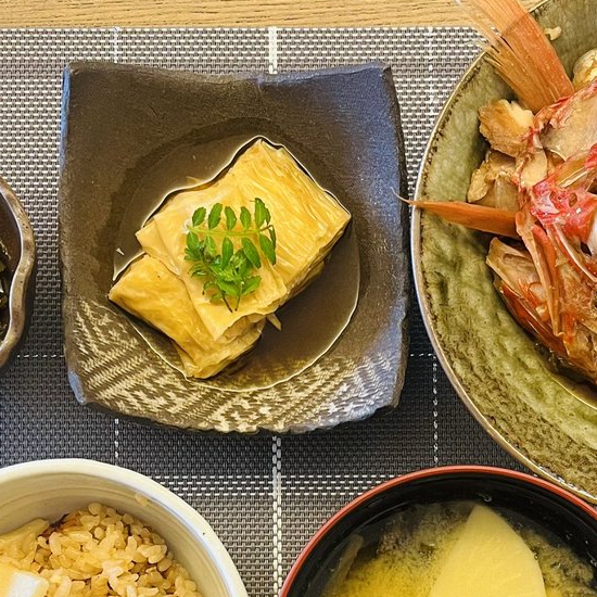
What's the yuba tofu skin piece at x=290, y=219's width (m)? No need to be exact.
0.06
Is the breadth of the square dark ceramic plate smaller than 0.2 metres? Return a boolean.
true
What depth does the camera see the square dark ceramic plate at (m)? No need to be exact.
0.52
